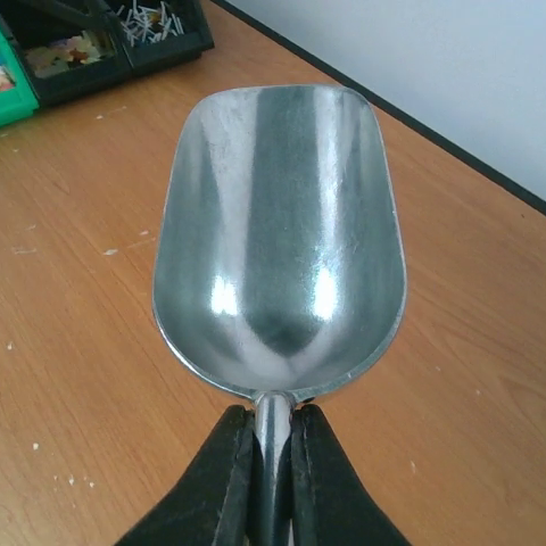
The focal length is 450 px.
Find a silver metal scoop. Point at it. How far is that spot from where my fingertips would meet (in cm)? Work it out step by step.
Where the fingertips would meet: at (275, 430), depth ≈ 9.5 cm
Silver metal scoop: at (281, 273), depth ≈ 11.8 cm
Forward = object depth - fingertip depth = 11.8 - 9.5 = 2.3 cm
Right of the fingertips ≈ 0.2 cm
Down from the fingertips ≈ -3.3 cm
Total distance = √(forward² + right² + down²) = √(2.3² + 0.2² + (-3.3)²) = 4.0 cm
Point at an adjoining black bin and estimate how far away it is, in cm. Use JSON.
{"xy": [33, 23], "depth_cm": 61.0}
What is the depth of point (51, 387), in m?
0.364
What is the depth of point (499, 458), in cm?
33.6
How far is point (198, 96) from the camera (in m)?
0.585
